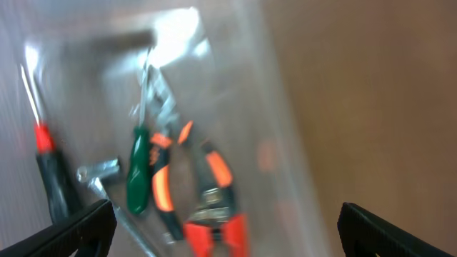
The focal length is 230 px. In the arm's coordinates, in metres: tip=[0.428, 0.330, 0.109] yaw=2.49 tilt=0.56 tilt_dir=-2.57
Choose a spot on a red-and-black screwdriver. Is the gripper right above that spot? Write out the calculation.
Red-and-black screwdriver: pixel (64, 202)
Where the gripper would land: (202, 180)
Gap right in the picture ≈ -0.103 m
Gap up in the picture ≈ -0.015 m
Picture right, in the arm's axes = (cos(yaw), sin(yaw)) = (cos(2.49), sin(2.49)) = (-0.795, 0.606)
Picture up, in the arm's axes = (-sin(yaw), cos(yaw)) = (-0.606, -0.795)
Move = gap right × picture right + gap up × picture up = -0.103 × (-0.795, 0.606) + (-0.015) × (-0.606, -0.795) = (0.091, -0.050) m
Target = tip + move = (0.428, 0.330) + (0.091, -0.050) = (0.519, 0.280) m
Length of the move = √(0.091² + (-0.050)²) = 0.104 m
Lined up (within 0.02 m)? 0.104 ≥ 0.02, so no
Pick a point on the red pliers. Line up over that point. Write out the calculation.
Red pliers: pixel (215, 224)
Where the gripper would land: (202, 180)
Gap right in the picture ≈ 0.010 m
Gap up in the picture ≈ -0.033 m
Picture right, in the arm's axes = (cos(yaw), sin(yaw)) = (cos(2.49), sin(2.49)) = (-0.795, 0.606)
Picture up, in the arm's axes = (-sin(yaw), cos(yaw)) = (-0.606, -0.795)
Move = gap right × picture right + gap up × picture up = 0.010 × (-0.795, 0.606) + (-0.033) × (-0.606, -0.795) = (0.012, 0.032) m
Target = tip + move = (0.428, 0.330) + (0.012, 0.032) = (0.440, 0.362) m
Length of the move = √(0.012² + 0.032²) = 0.034 m
Lined up before moving (within 0.02 m)? 0.034 ≥ 0.02, so no
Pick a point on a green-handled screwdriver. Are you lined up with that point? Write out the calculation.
Green-handled screwdriver: pixel (138, 178)
Where the gripper would land: (202, 180)
Gap right in the picture ≈ -0.048 m
Gap up in the picture ≈ 0.004 m
Picture right, in the arm's axes = (cos(yaw), sin(yaw)) = (cos(2.49), sin(2.49)) = (-0.795, 0.606)
Picture up, in the arm's axes = (-sin(yaw), cos(yaw)) = (-0.606, -0.795)
Move = gap right × picture right + gap up × picture up = -0.048 × (-0.795, 0.606) + 0.004 × (-0.606, -0.795) = (0.036, -0.032) m
Target = tip + move = (0.428, 0.330) + (0.036, -0.032) = (0.464, 0.298) m
Length of the move = √(0.036² + (-0.032)²) = 0.048 m
Lined up (within 0.02 m)? 0.048 ≥ 0.02, so no
